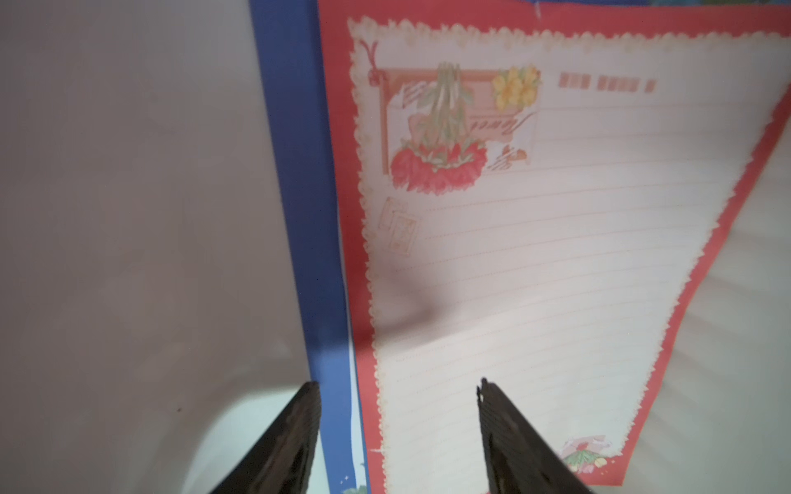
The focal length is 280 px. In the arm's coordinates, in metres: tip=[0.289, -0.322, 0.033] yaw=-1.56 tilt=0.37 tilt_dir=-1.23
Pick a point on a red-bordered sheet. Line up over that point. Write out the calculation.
Red-bordered sheet: at (556, 256)
Where the gripper would land: (382, 361)
Error right in the picture ≈ 0.075 m
Error up in the picture ≈ 0.034 m
Picture right, in the arm's axes = (cos(yaw), sin(yaw)) = (cos(-1.56), sin(-1.56)) = (0.011, -1.000)
Picture up, in the arm's axes = (-sin(yaw), cos(yaw)) = (1.000, 0.011)
Move = error right × picture right + error up × picture up = 0.075 × (0.011, -1.000) + 0.034 × (1.000, 0.011) = (0.035, -0.075) m
New position = tip + move = (0.289, -0.322) + (0.035, -0.075) = (0.324, -0.397) m
Distance to move = √(0.035² + (-0.075)²) = 0.083 m
Lined up already (within 0.02 m)? 0.083 ≥ 0.02, so no
